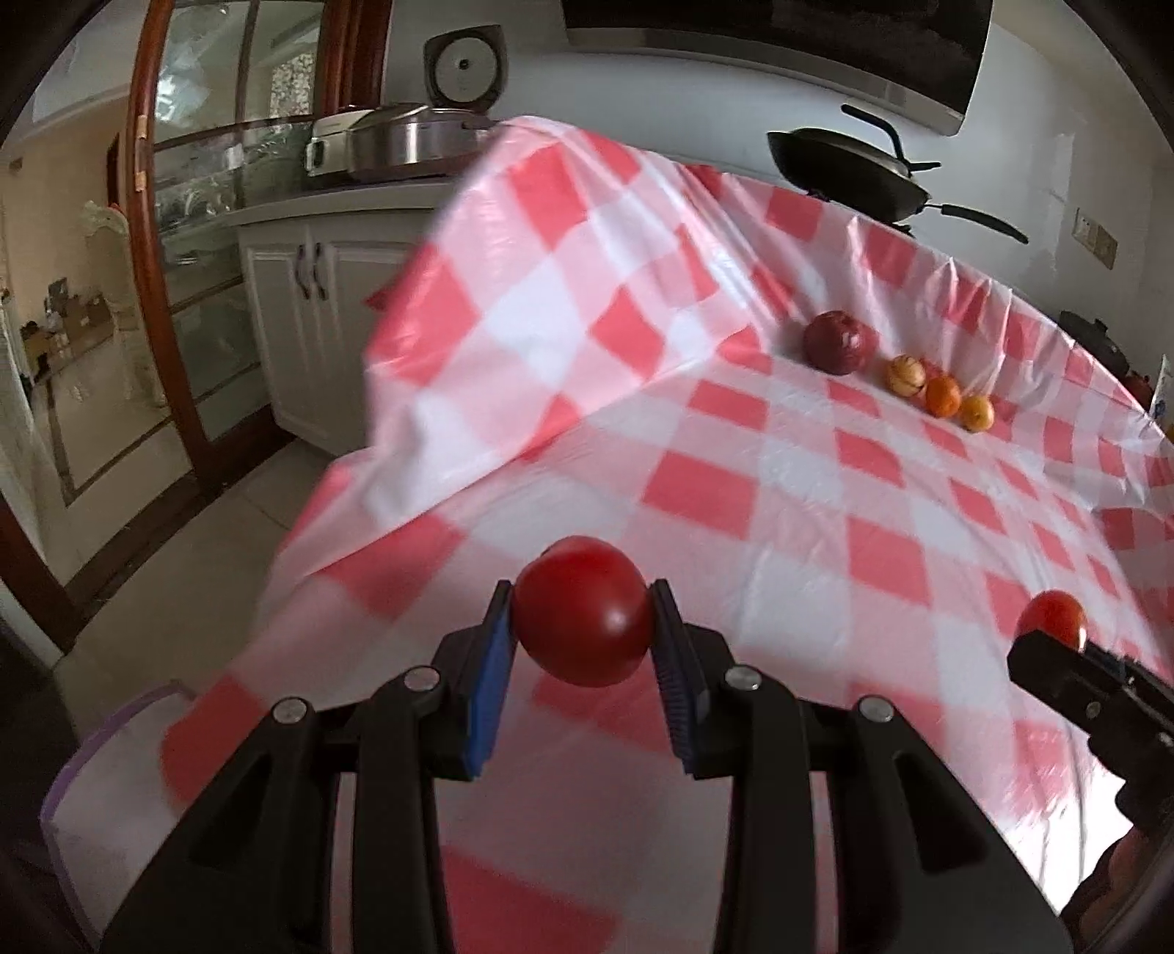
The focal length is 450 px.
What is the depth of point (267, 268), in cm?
79.4
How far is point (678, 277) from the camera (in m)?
0.305
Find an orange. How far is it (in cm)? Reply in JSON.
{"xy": [943, 395], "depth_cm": 35.3}
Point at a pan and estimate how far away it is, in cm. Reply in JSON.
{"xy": [837, 166], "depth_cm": 48.0}
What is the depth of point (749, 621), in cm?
16.9
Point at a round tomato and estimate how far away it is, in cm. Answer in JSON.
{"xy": [580, 610], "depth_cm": 10.0}
